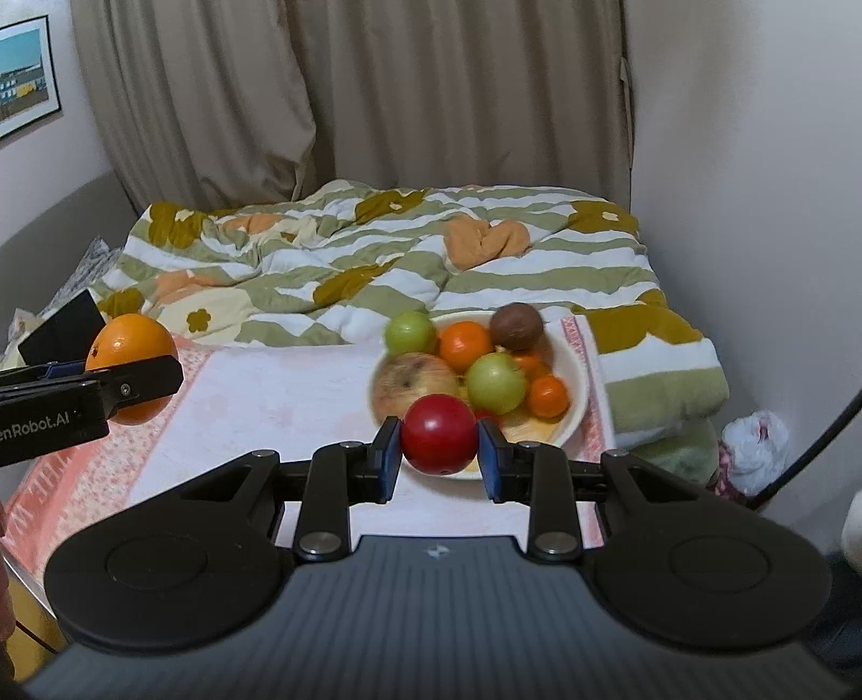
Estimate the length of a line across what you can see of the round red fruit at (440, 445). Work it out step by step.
True size ~ 2.8 cm
Edges: (440, 394), (440, 475)
Apparent size = 475 - 394 = 81 px
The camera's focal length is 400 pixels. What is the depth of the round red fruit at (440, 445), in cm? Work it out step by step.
Depth = focal length * true size / apparent size = 400 * 2.8 / 81 = 13.8 cm
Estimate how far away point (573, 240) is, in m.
0.951
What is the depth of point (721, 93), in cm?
56.9
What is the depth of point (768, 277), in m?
0.558
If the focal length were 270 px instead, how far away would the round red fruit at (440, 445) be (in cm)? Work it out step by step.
Depth = focal length * true size / apparent size = 270 * 2.8 / 81 = 9.3 cm
